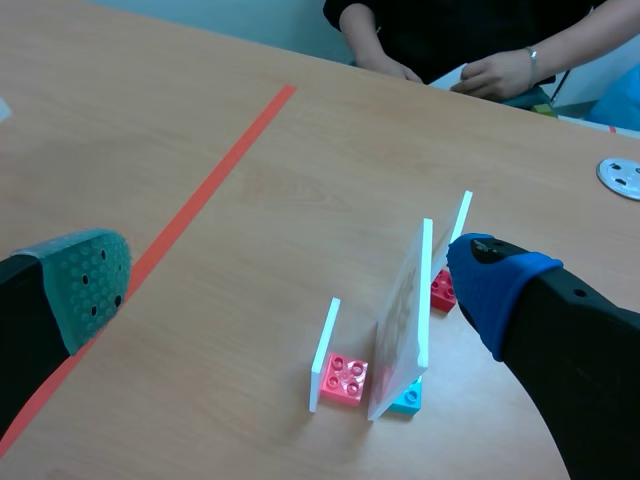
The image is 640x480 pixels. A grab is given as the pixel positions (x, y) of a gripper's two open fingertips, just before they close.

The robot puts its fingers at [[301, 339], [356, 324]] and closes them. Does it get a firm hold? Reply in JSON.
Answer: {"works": false, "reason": "blocked"}

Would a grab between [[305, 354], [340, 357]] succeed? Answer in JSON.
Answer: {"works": true}

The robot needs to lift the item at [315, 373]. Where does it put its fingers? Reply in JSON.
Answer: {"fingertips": [[306, 340], [344, 351]]}

